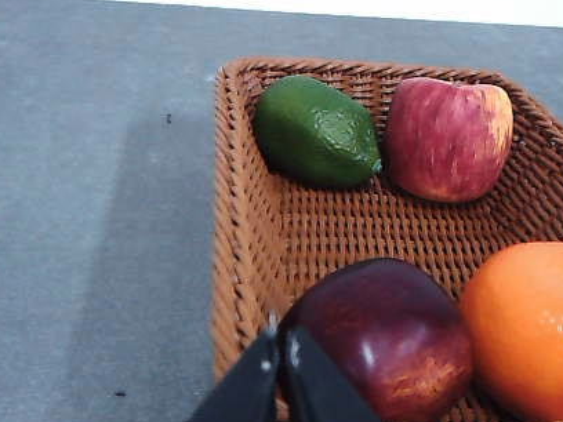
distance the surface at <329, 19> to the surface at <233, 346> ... 0.57 metres
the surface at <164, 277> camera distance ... 0.32 metres
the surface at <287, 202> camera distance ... 0.36 metres
